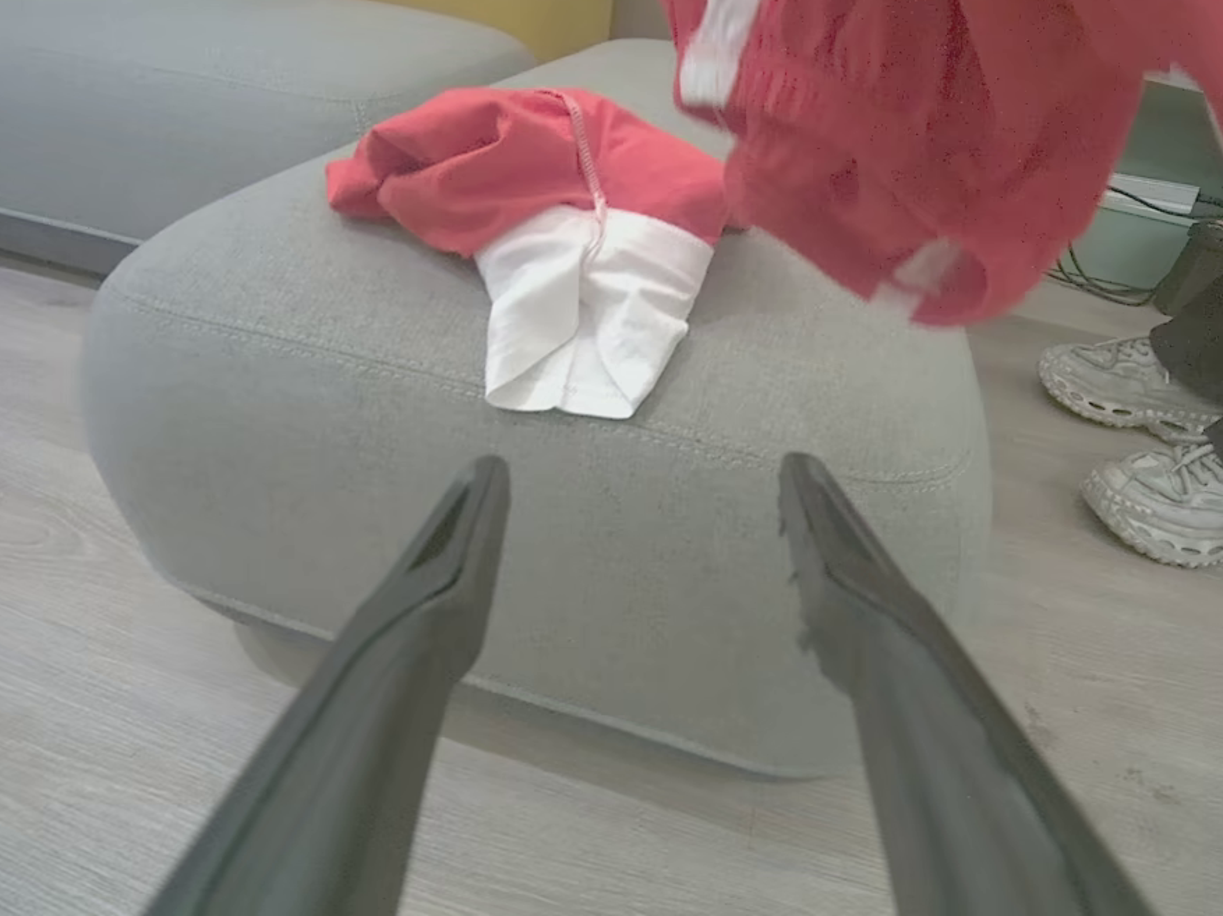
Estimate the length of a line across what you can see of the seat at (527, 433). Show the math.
Actual span ≈ 55.6 cm
Endpoints: (96, 305), (983, 569)
Apparent span = √((983 − 96)² + (569 − 305)²) = 925 px
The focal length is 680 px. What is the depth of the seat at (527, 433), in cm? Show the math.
Distance = focal length × actual span / apparent span = 680 × 55.6 / 925 = 40.9 cm
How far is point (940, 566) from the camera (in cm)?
35.9
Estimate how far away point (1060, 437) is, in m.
1.03
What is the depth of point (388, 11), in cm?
112.5
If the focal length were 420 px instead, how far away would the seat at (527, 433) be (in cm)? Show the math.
Distance = focal length × actual span / apparent span = 420 × 55.6 / 925 = 25.2 cm
